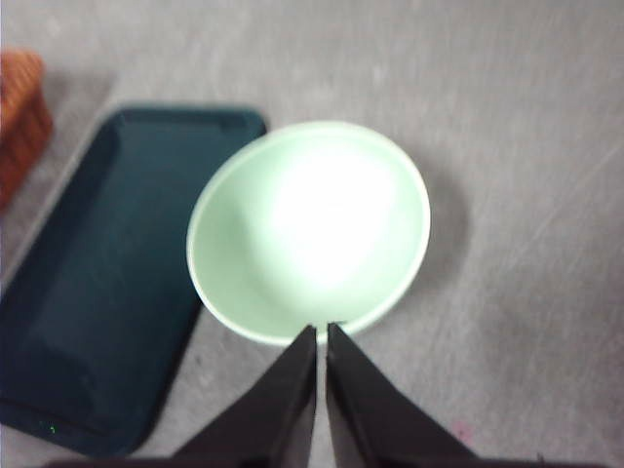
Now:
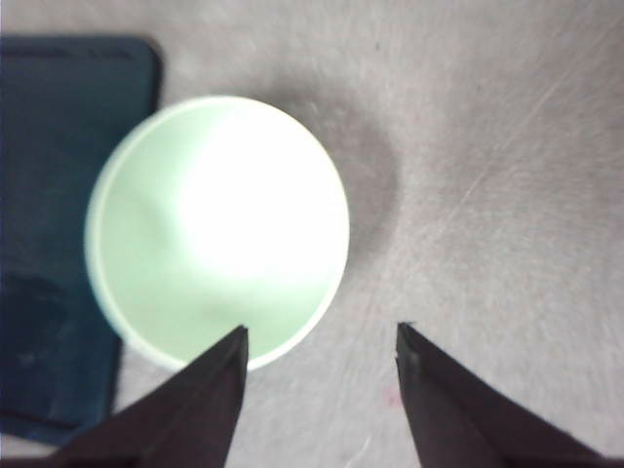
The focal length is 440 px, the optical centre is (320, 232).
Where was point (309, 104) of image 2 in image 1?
hidden
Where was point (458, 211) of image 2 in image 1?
[529, 246]
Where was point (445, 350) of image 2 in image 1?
[521, 381]
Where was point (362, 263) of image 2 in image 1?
[432, 289]
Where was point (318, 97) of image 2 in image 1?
hidden
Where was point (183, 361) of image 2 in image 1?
[254, 337]
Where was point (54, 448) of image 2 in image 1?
[83, 458]
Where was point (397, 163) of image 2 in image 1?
[468, 204]
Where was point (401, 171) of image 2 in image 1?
[471, 210]
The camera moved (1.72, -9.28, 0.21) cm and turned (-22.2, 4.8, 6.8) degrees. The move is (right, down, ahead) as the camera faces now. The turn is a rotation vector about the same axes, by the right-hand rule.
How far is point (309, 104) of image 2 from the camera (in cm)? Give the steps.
Same point in image 1: hidden, so can't triangulate
Depth by eye: about 26.8 cm
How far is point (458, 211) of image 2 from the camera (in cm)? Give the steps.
Same point in image 1: (529, 246)
Lens distortion: small
Corrected for the turn = (529, 246) rotated by (22.2, -4.8, -6.8) degrees = (489, 47)
Shift in y = 47 - 211 = -164 px
Pixels from centre = 47 - 232 = -185 px
Depth = (focal length * move down - pixels from centre * move ahead) / shift = (440 * (-9.28) - (-185) * 0.21) / (-164) = (-4083.2 - (-38.85)) / (-164) = -4044.35 / (-164) = 24.7 cm
